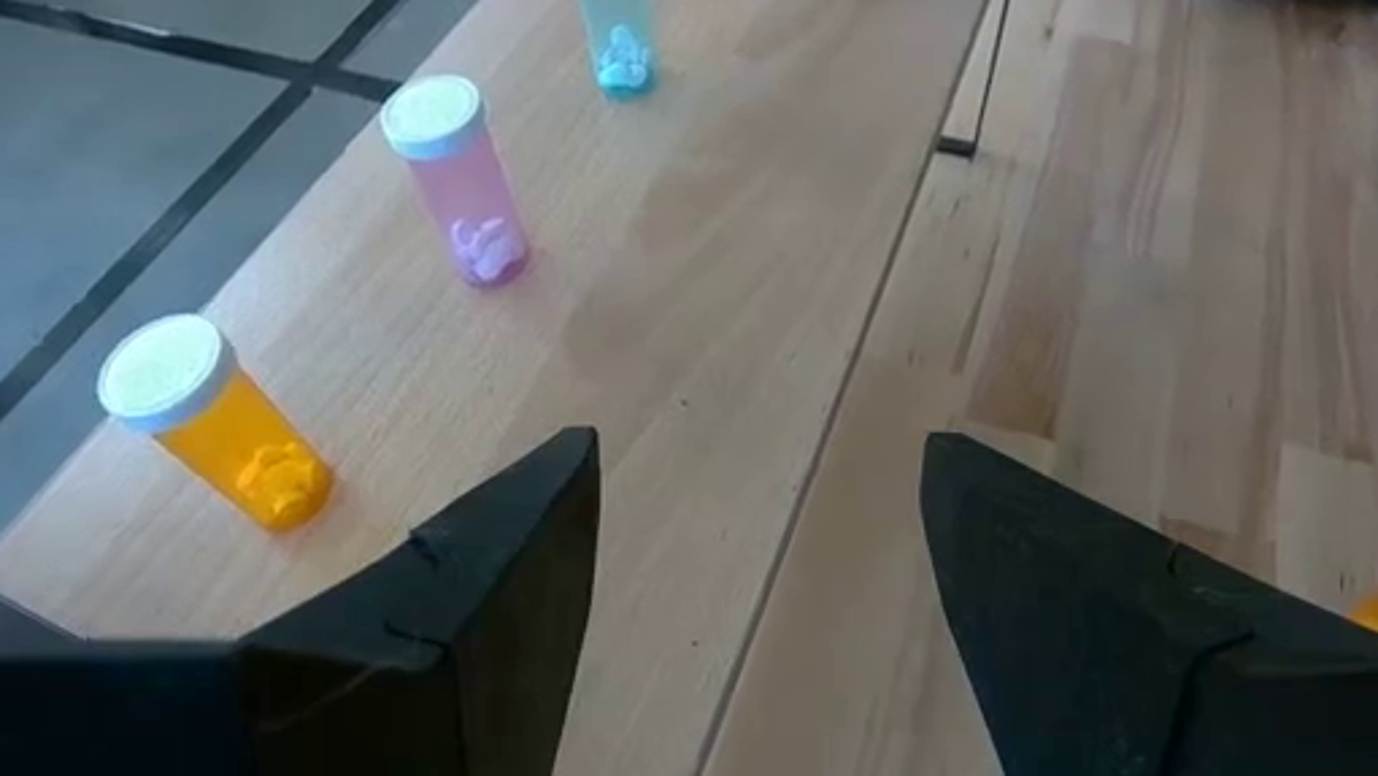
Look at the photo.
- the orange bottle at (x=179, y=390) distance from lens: 17.9 cm
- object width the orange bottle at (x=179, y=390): 2.4 cm
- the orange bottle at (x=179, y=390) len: 6.4 cm
